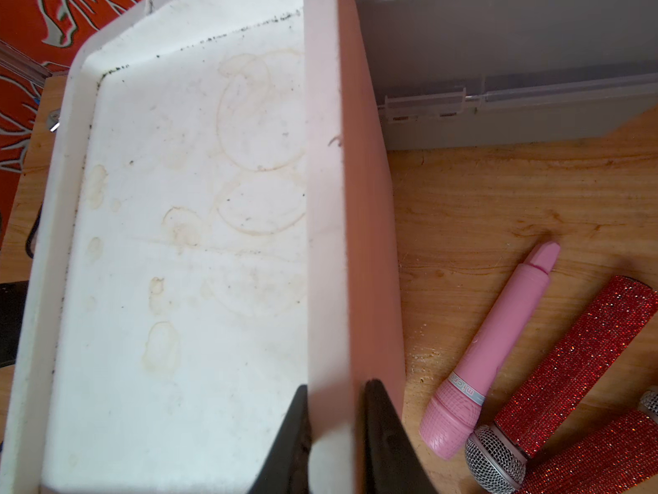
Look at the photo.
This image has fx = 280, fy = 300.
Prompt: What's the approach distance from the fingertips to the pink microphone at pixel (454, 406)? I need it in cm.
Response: 11.9 cm.

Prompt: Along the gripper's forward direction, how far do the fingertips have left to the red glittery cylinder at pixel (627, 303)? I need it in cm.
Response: 14.6 cm.

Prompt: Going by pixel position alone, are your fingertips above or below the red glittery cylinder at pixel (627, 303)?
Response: Below.

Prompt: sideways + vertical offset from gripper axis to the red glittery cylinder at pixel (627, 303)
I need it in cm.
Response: Right 26.3 cm, down 7.9 cm.

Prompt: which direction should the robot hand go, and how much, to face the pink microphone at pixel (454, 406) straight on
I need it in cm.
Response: Right 11.1 cm, down 17.7 cm.

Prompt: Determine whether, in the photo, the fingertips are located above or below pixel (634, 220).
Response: Below.

